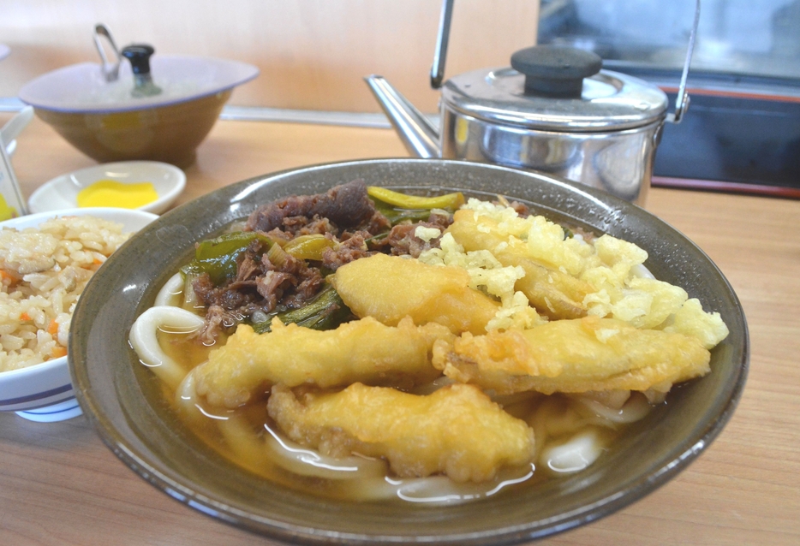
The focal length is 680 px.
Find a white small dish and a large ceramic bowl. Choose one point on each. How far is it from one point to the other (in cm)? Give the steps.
White small dish: at (116, 173), depth ≈ 43.1 cm
Large ceramic bowl: at (138, 116), depth ≈ 40.9 cm
Offset across the image ≈ 3.8 cm
Depth offset = 43.1 - 40.9 = 2.2 cm
Distance = sqrt(offset across the image^2 + depth offset^2) = sqrt(3.8^2 + 2.2^2) = 4.4 cm
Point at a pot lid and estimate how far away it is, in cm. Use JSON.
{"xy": [117, 92], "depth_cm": 44.9}
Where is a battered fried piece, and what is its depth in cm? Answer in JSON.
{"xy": [575, 358], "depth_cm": 20.2}
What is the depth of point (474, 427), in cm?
19.3
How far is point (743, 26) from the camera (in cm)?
48.6
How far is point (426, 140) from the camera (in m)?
0.380
